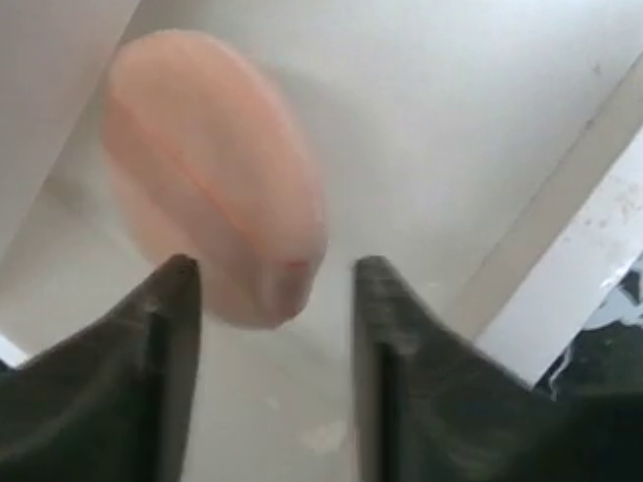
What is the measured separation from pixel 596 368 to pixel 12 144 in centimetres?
16.2

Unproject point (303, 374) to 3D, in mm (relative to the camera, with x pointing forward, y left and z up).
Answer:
(257, 5, -39)

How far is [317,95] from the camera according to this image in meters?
0.24

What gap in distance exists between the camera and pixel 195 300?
0.497ft

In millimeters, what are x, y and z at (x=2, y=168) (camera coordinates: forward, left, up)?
(154, 58, 13)

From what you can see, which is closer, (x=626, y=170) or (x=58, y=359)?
(x=58, y=359)

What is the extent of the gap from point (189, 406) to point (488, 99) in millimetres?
119

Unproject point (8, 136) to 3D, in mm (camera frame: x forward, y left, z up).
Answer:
(148, 55, 18)

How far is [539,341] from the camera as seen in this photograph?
15.9 centimetres

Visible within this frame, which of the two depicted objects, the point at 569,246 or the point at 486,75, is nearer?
the point at 569,246

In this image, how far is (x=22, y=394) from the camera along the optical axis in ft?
0.28

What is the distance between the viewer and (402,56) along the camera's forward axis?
0.750ft

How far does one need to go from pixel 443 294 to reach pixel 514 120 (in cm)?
5.2

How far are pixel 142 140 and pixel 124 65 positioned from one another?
14 millimetres

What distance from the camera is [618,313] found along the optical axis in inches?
9.04

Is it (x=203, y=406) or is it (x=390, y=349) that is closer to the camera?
(x=390, y=349)

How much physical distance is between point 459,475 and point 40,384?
0.151ft

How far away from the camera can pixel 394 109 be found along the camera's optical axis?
0.23 m

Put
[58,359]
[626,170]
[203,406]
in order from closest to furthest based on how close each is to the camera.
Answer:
[58,359], [626,170], [203,406]

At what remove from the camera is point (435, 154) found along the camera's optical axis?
0.763 feet

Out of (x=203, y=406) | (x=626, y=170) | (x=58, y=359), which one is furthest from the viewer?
(x=203, y=406)

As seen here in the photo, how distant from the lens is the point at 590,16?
0.21 m

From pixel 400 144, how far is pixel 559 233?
0.279 ft
